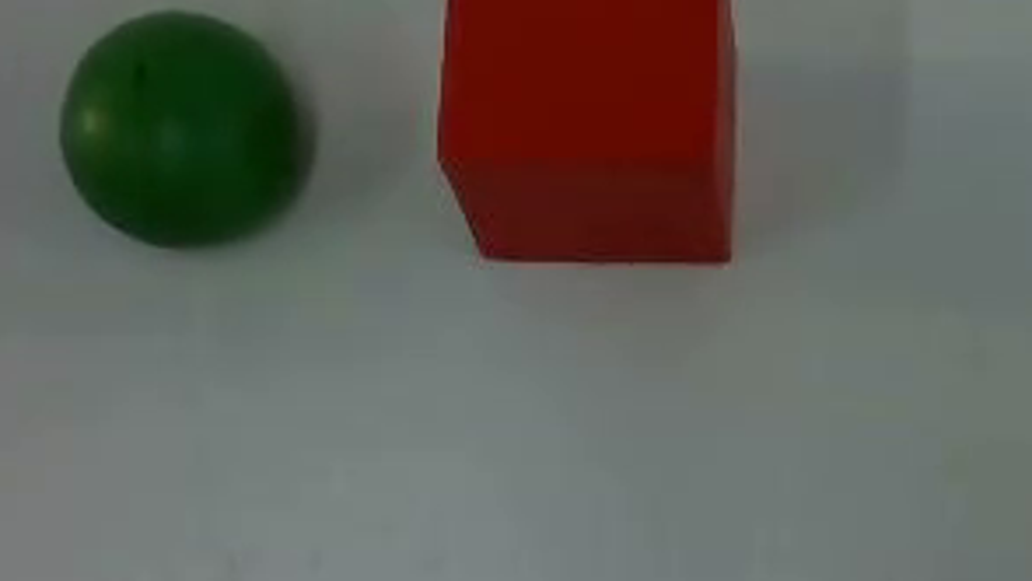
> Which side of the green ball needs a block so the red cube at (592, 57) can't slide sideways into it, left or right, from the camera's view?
right
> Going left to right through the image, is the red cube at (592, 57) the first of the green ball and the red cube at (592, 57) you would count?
no
